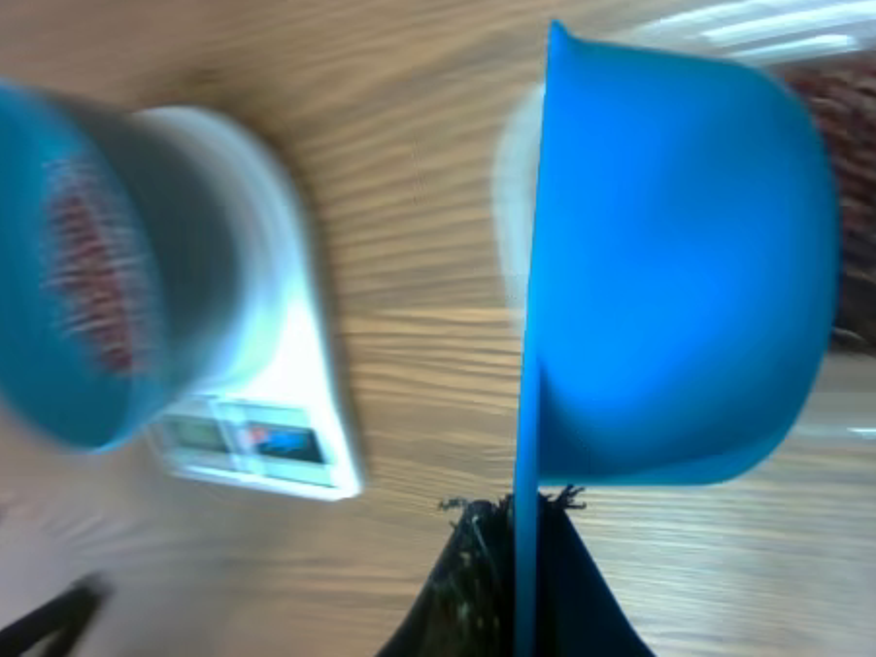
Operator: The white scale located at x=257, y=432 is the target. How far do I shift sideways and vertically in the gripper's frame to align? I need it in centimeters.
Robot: left: 16.0 centimeters / down: 14.8 centimeters
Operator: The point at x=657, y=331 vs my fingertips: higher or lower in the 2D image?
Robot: higher
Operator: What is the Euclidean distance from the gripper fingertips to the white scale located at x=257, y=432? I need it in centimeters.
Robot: 31.5 centimeters
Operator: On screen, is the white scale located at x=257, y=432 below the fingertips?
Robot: no
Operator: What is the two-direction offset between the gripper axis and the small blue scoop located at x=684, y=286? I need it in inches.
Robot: right: 1.0 inches / up: 1.3 inches
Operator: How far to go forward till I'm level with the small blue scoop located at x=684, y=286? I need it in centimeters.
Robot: 1.9 centimeters
